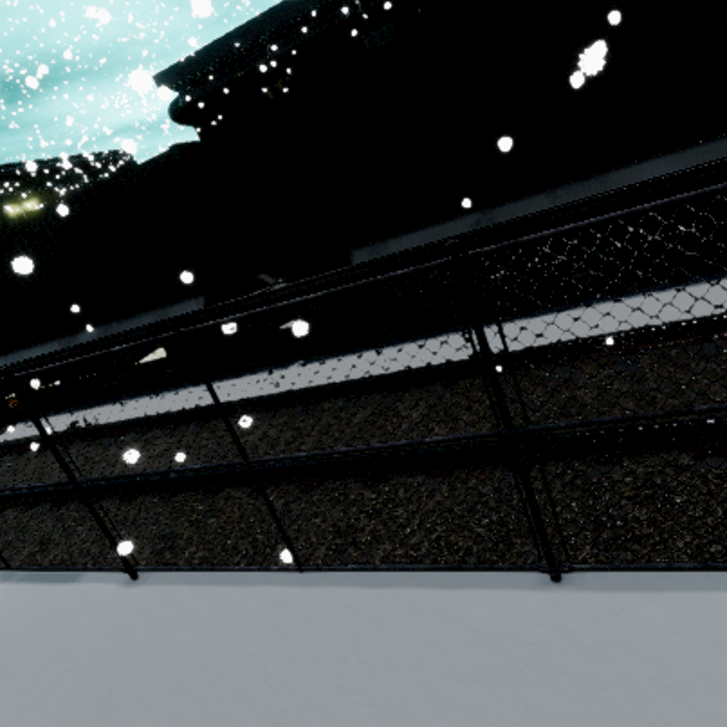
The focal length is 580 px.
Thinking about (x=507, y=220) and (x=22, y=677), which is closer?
(x=22, y=677)

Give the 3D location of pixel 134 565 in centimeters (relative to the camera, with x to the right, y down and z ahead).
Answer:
(-213, 195, 574)

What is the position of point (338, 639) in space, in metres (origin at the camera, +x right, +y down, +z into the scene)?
(-0.15, 1.94, 4.00)

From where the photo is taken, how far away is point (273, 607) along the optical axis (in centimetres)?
453

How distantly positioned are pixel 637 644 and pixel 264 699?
8.22ft

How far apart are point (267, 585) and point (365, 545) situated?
2.85 ft

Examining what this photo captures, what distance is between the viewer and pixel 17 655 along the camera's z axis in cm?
526

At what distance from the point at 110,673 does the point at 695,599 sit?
4.52 metres

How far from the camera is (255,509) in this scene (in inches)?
231

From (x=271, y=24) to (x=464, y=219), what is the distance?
890 inches

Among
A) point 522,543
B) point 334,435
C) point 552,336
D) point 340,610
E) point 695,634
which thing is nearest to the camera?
point 695,634

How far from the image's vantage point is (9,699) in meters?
4.83

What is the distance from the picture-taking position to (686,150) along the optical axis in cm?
662

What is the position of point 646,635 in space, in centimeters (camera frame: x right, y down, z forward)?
(157, 151, 295)

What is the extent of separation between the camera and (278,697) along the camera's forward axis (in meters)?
3.90

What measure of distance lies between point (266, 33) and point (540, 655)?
28850 mm

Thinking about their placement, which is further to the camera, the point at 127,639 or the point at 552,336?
the point at 552,336

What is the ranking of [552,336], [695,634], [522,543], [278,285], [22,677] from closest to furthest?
[695,634] < [522,543] < [22,677] < [552,336] < [278,285]

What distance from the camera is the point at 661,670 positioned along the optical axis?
9.11 feet

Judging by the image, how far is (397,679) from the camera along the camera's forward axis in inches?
139

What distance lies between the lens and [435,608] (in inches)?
149

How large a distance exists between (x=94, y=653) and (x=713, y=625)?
4.83m
